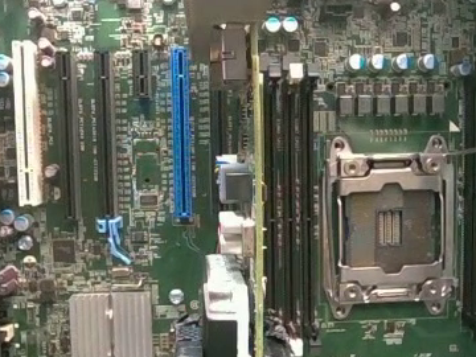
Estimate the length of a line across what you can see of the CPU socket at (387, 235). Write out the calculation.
True size ≈ 8.3 cm
Edge pixels: (386, 153), (388, 301)
Apparent size = √((388 - 386)² + (301 - 153)²) = 148 px
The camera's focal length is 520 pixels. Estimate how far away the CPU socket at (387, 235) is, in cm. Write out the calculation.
Depth = focal length · true size / apparent size = 520 · 8.3 / 148 = 29.2 cm
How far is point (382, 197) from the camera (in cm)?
29.1
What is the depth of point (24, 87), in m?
0.272
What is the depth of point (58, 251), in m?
0.287
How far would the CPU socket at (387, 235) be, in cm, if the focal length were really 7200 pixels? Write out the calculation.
Depth = focal length · true size / apparent size = 7200 · 8.3 / 148 = 403.8 cm
